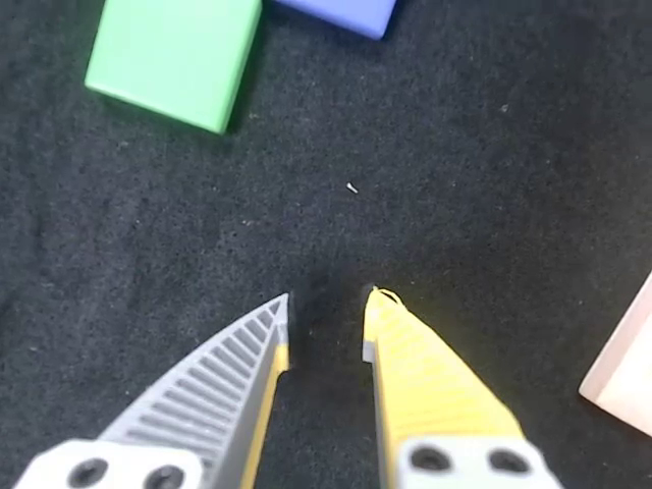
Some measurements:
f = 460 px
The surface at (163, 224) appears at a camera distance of 13.0 cm.
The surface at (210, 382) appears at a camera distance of 9.5 cm.
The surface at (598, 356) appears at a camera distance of 14.3 cm.
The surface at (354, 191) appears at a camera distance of 13.3 cm.
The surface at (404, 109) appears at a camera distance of 13.1 cm.
